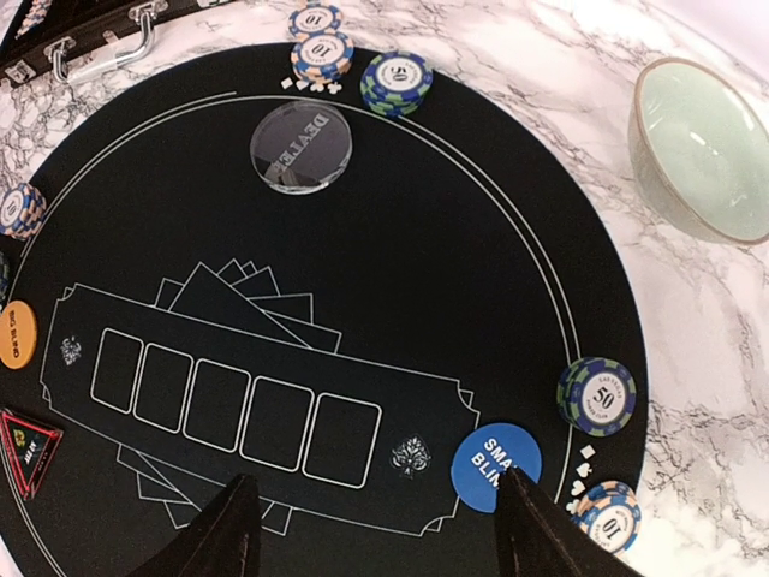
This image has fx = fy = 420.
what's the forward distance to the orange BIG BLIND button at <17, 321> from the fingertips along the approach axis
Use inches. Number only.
4.9
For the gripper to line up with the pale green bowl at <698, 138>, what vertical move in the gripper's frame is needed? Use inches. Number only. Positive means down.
-3.4
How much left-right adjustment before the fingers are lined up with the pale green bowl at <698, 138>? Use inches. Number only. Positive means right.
8.2
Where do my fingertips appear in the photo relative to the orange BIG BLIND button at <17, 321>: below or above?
below
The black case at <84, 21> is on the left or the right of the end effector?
left
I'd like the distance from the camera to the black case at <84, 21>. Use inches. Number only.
9.5
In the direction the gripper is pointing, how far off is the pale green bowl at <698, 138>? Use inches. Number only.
6.2
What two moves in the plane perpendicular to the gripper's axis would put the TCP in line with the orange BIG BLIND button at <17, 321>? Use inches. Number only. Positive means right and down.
-10.0, 1.2
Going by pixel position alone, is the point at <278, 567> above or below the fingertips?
below
